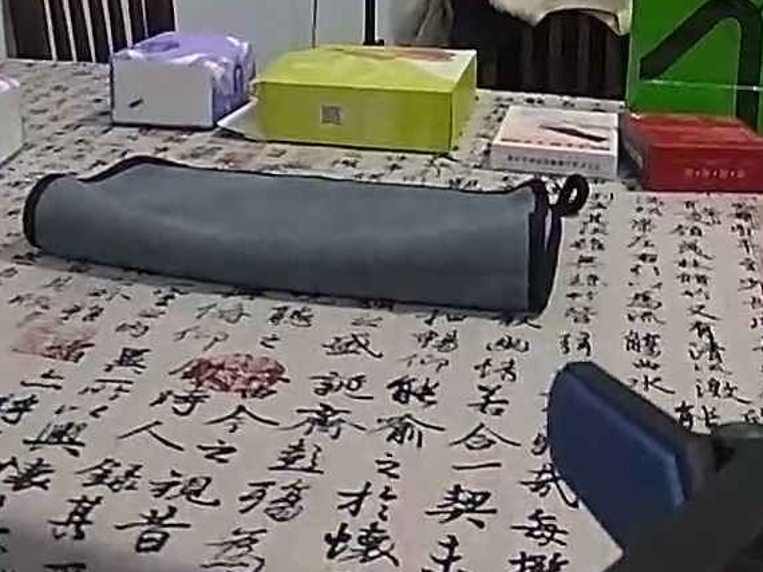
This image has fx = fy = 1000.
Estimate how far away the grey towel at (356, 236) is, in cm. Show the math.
Real size ~ 29.8 cm
Opposite edges: (25, 221), (558, 246)
Size in pixels = sqrt((558 - 25)**2 + (246 - 221)**2) = 534 px
Depth = focal length * real size / size in pixels = 1000 * 29.8 / 534 = 55.8 cm
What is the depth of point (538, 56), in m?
1.70
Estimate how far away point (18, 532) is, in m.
0.33
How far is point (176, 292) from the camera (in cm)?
52.6
